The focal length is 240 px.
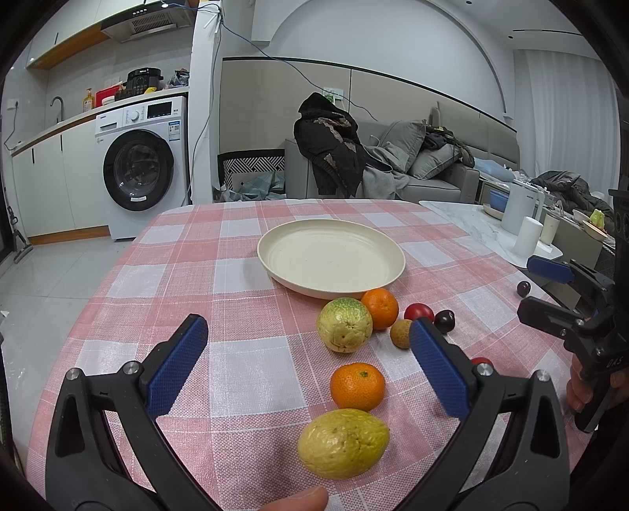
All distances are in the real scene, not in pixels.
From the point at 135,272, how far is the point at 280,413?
31.7cm

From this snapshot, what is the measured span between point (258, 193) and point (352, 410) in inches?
82.43

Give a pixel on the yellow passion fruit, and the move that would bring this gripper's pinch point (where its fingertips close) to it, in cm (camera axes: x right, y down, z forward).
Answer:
(343,442), offset (2.1, 7.9, -2.6)

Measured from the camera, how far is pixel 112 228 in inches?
52.57

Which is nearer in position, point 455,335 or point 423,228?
point 455,335

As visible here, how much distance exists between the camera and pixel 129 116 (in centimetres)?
99.1

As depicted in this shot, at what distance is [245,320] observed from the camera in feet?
0.871

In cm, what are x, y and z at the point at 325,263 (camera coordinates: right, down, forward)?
(2.8, 2.6, 37.7)

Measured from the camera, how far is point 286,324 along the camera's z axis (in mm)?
266

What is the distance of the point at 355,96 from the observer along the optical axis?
2177 mm

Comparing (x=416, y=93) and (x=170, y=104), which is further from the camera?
(x=416, y=93)

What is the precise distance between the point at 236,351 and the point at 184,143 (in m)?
1.381

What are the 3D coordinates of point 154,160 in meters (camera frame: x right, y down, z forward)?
(-0.981, -0.554, 1.248)

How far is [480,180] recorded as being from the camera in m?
1.703

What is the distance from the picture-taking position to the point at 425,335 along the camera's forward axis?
0.288 ft

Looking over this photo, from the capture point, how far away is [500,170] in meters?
2.025

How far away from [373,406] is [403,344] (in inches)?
3.43

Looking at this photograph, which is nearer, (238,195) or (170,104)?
(170,104)
